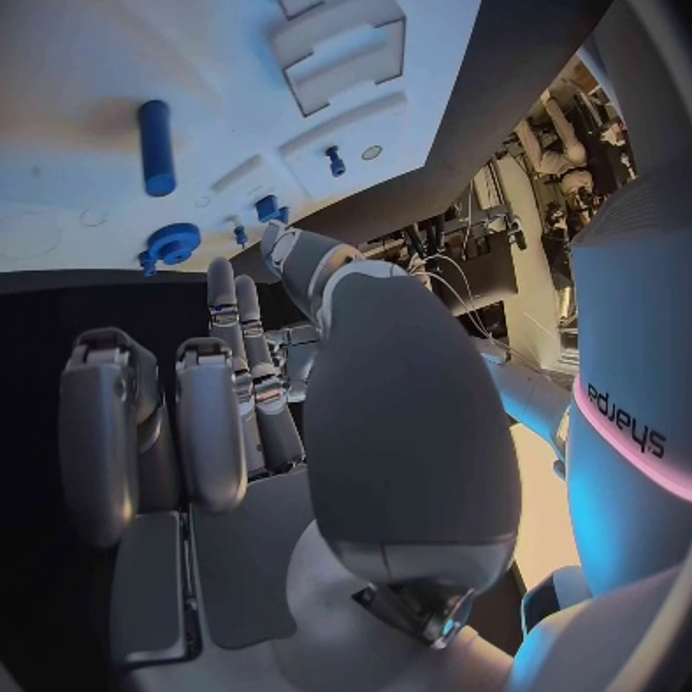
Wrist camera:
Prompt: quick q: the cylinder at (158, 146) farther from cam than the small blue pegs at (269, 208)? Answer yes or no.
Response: no

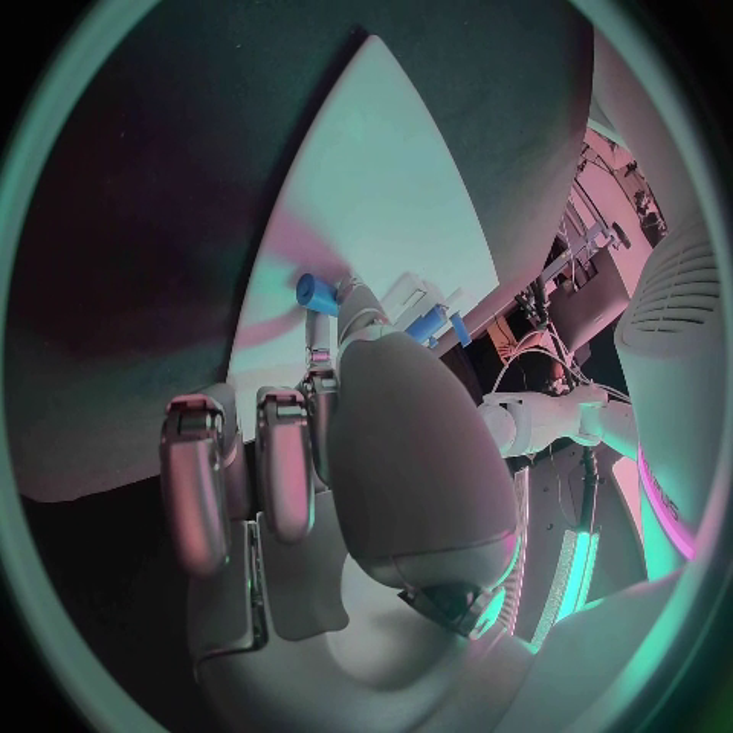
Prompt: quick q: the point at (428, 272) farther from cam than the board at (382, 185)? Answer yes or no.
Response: yes

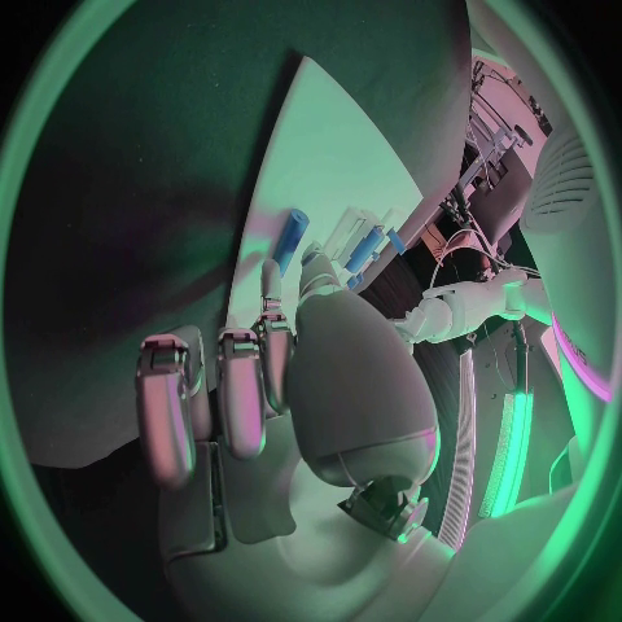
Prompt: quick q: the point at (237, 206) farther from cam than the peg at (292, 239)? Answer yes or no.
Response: no

